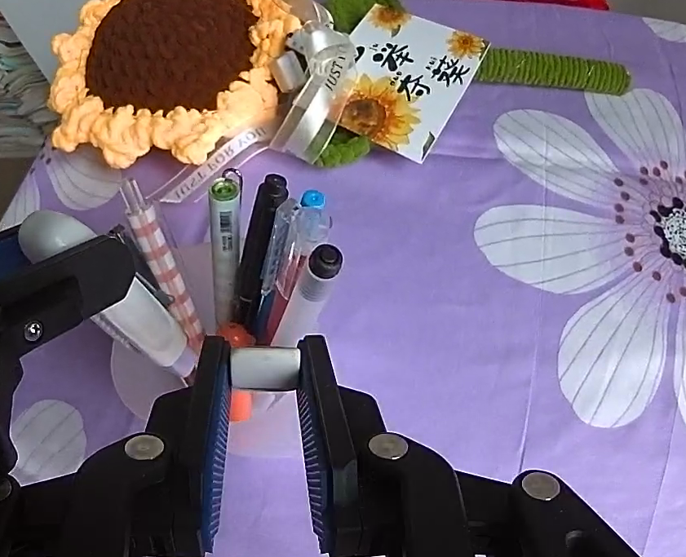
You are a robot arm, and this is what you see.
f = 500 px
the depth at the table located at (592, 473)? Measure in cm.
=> 20.8 centimetres
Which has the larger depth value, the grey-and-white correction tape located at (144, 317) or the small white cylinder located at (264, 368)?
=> the grey-and-white correction tape
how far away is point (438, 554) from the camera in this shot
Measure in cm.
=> 6.1 centimetres
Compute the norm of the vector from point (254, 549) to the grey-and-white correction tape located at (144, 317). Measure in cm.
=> 13.5 centimetres
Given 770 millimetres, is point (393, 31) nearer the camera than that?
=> yes
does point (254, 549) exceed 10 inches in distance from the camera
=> no
